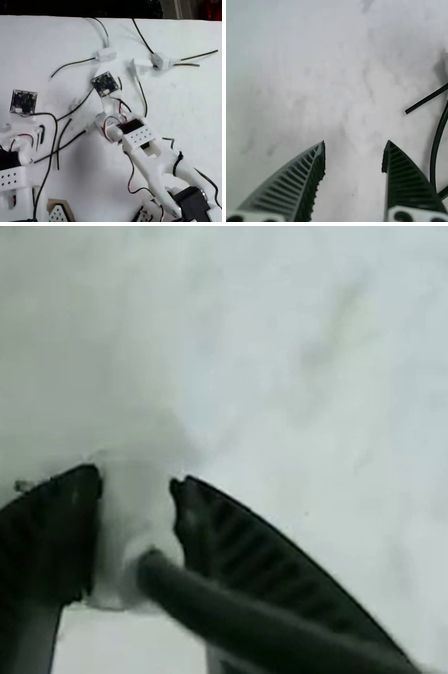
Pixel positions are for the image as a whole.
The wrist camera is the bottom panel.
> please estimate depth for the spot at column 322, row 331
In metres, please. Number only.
0.17
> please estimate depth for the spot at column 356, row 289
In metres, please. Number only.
0.17
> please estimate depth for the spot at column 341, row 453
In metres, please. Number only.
0.17
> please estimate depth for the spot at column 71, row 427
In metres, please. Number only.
0.16
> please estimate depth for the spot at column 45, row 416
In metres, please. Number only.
0.16
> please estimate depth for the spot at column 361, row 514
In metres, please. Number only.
0.17
